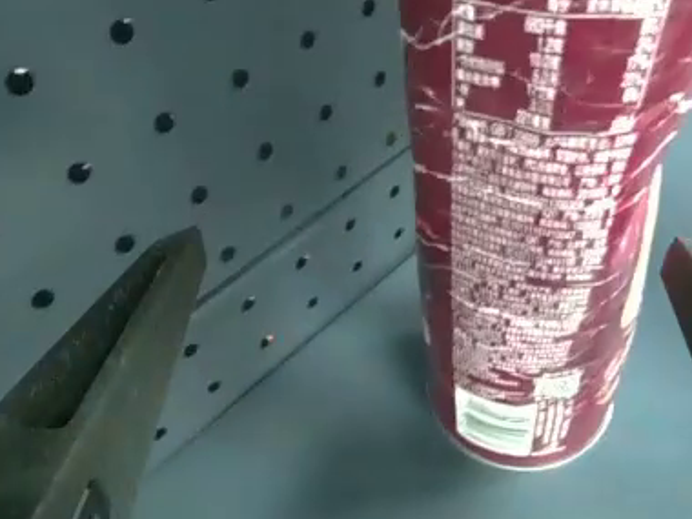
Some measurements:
I need to know which of pixel 244,499 and pixel 146,175 is farther from the camera.
Pixel 244,499
Depth estimate for pixel 173,77, please. Give it in millimeters.
Approx. 152 millimeters
Depth of pixel 321,106 from the viewer, in millimeters?
Approx. 188 millimeters
Which is closest to the camera between pixel 157,35 and pixel 241,212?
Pixel 157,35
Depth to pixel 283,419, please. Give it in millimeters.
Approx. 220 millimeters
